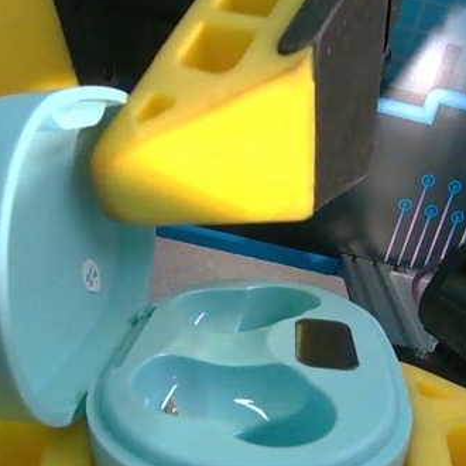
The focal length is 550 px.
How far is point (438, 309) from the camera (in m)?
0.404
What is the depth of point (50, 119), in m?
0.067
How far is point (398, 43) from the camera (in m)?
0.661
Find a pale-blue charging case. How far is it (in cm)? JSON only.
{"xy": [246, 403], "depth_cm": 7.0}
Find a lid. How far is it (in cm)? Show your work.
Position in the image: (38, 281)
Edges: (32, 420), (46, 93)
Span in pixels = √((46 − 32)² + (420 − 93)²) = 327 px
Real span ≈ 3.6 cm
Distance = focal length × real span ÷ span in pixels = 550 × 3.6 ÷ 327 = 6.1 cm
